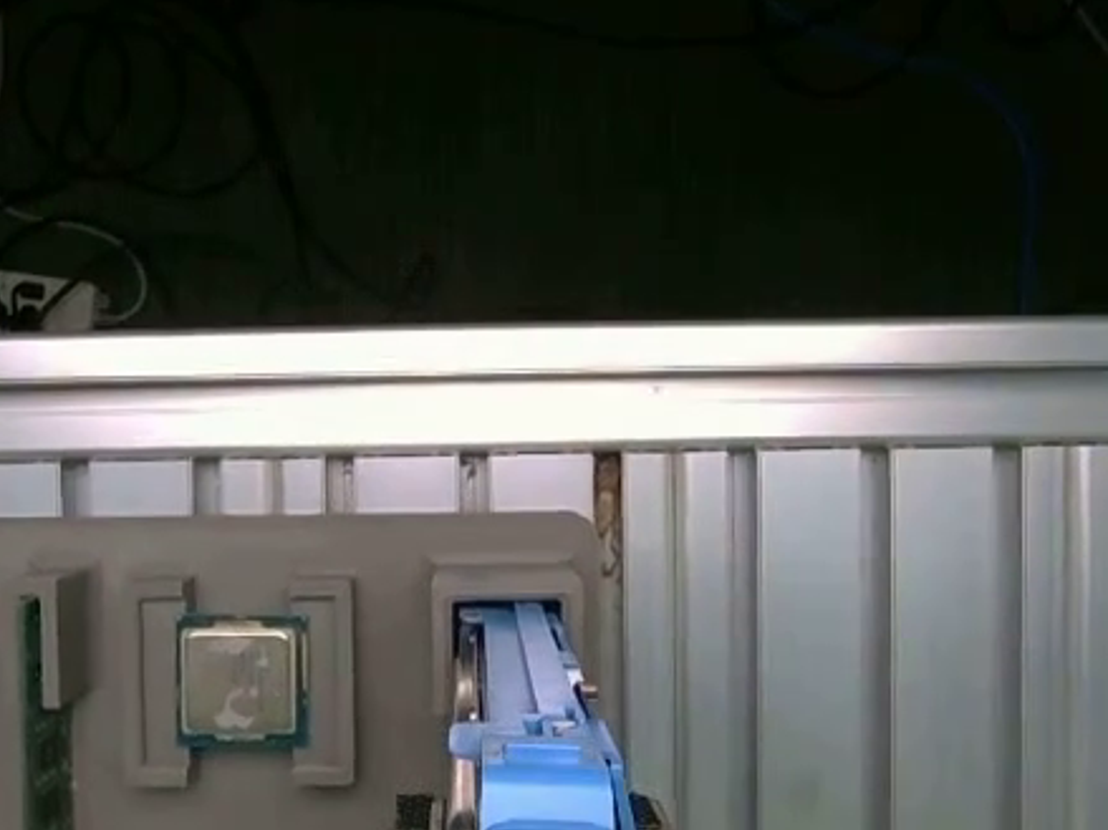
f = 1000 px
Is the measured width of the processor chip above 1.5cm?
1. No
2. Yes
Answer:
2
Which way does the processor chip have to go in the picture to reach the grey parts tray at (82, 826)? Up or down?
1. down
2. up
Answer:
1
